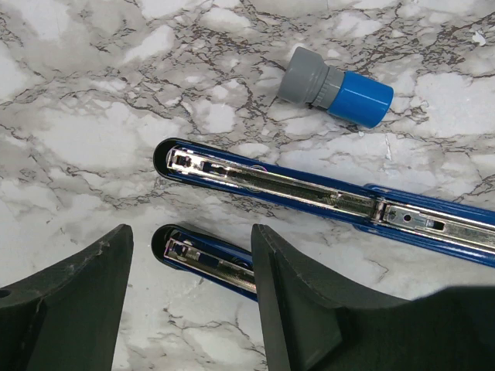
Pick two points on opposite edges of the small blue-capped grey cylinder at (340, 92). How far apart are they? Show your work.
Physical size ≈ 6.4 cm
Edge pixels: (286, 70), (387, 111)
Size in the image = √((387 - 286)² + (111 - 70)²) = 109 px
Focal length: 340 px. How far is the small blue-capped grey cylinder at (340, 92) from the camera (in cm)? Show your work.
Distance = focal length · physical size / size in the image = 340 · 6.4 / 109 = 20.0 cm
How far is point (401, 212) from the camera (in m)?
0.20
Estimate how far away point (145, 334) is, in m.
0.25
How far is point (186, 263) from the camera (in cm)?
21.7
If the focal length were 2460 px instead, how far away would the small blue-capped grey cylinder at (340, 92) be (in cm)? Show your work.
Distance = focal length · physical size / size in the image = 2460 · 6.4 / 109 = 144.4 cm
